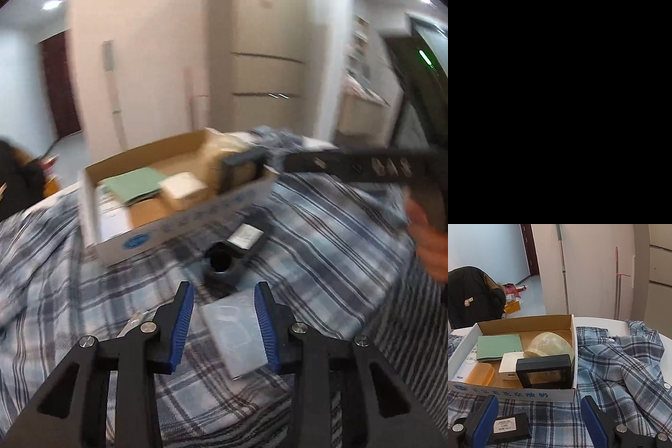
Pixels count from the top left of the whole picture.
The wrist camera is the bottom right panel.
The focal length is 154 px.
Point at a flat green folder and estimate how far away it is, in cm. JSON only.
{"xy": [499, 347], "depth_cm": 31.2}
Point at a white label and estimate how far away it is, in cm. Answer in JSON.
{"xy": [510, 427], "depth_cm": 18.4}
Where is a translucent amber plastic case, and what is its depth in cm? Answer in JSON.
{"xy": [481, 374], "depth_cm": 26.1}
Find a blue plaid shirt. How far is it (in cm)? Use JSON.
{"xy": [626, 371], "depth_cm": 19.6}
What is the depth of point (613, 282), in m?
1.192
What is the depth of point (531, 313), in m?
2.124
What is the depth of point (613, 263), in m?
1.075
